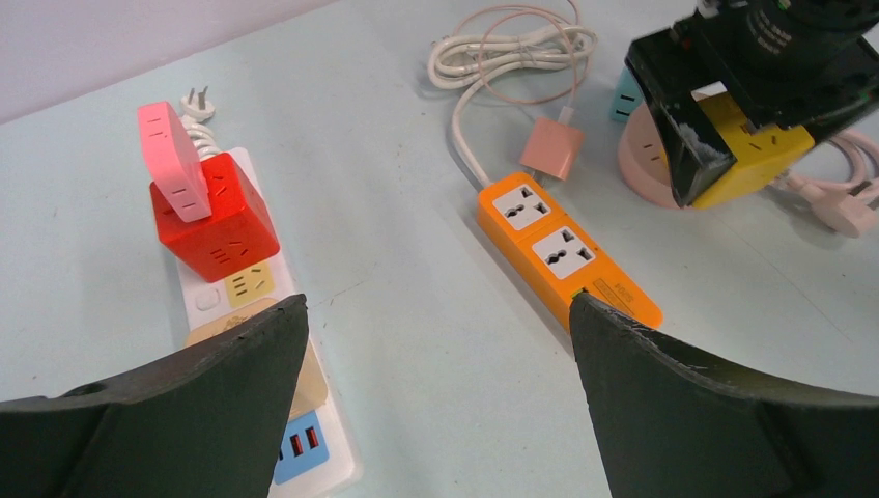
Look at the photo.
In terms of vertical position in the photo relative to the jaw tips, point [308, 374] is further down.
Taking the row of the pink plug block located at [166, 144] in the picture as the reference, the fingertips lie below it.
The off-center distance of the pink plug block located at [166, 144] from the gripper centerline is 0.152 meters left.
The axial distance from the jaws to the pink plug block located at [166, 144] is 0.122 meters.
